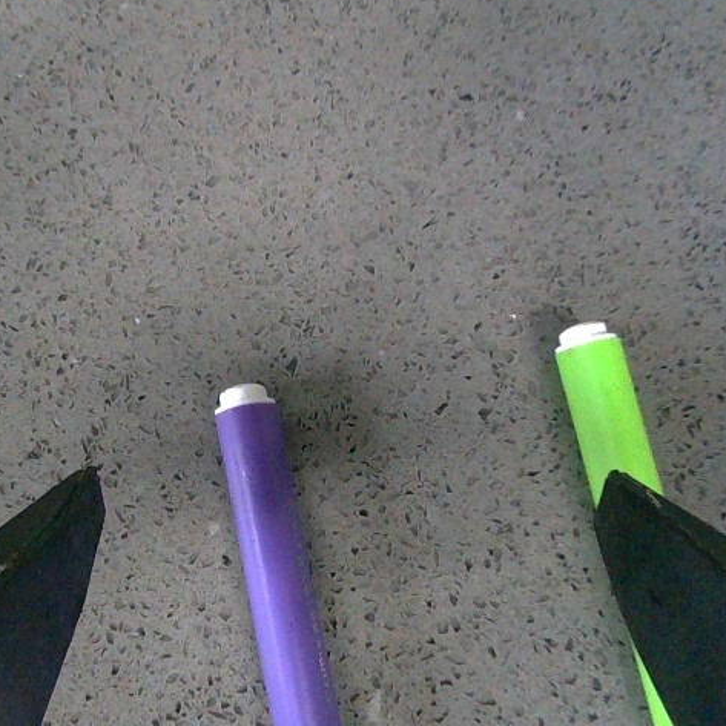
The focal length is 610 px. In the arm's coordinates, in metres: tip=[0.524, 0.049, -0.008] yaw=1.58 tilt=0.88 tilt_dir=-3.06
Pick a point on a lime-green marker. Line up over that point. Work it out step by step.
Lime-green marker: at (590, 356)
Spot straight below the gripper: (338, 529)
Error right in the image: about 0.061 m
Error up in the image: about 0.040 m
Image right, in the arm's axes = (cos(yaw), sin(yaw)) = (cos(1.58), sin(1.58)) = (-0.009, 1.000)
Image up, in the arm's axes = (-sin(yaw), cos(yaw)) = (-1.000, -0.009)
Move = error right * image right + error up * image up = 0.061 * (-0.009, 1.000) + 0.040 * (-1.000, -0.009) = (-0.041, 0.061) m
Goal = tip + move = (0.524, 0.049) + (-0.041, 0.061) = (0.483, 0.110) m
Length of the move = sqrt((-0.041)^2 + 0.061^2) = 0.073 m
Lined up before the move (within 0.02 m)? 0.073 >= 0.02, so no
